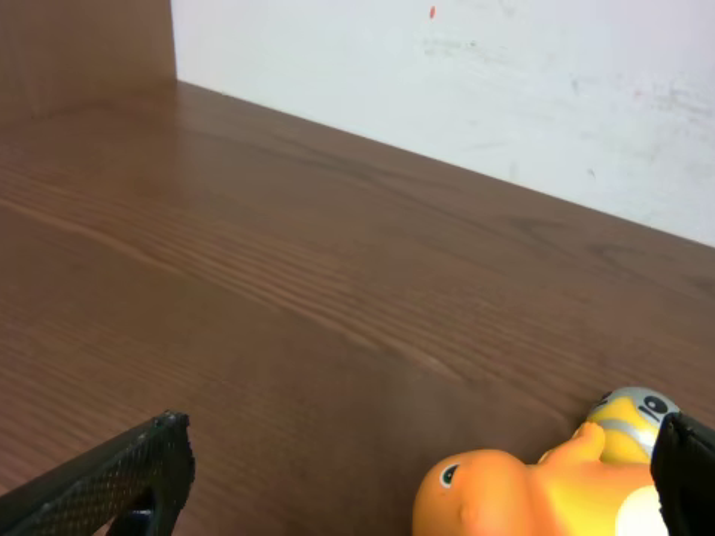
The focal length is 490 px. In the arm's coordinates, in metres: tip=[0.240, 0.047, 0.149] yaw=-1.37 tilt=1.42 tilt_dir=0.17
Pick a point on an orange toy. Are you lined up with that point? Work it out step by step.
Orange toy: pixel (490, 496)
Where the gripper would land, going straight down: below the picture
Offset right in the picture ≈ 0.052 m
Offset up in the picture ≈ 0.050 m
Picture right, in the arm's axes = (cos(yaw), sin(yaw)) = (cos(-1.37), sin(-1.37)) = (0.199, -0.980)
Picture up, in the arm's axes = (-sin(yaw), cos(yaw)) = (0.980, 0.199)
Move = offset right × picture right + offset up × picture up = 0.052 × (0.199, -0.980) + 0.050 × (0.980, 0.199) = (0.059, -0.041) m
Goal = tip + move = (0.240, 0.047) + (0.059, -0.041) = (0.299, 0.006) m
Length of the move = √(0.059² + (-0.041)²) = 0.072 m
Lined up (within 0.02 m)? 0.072 ≥ 0.02, so no
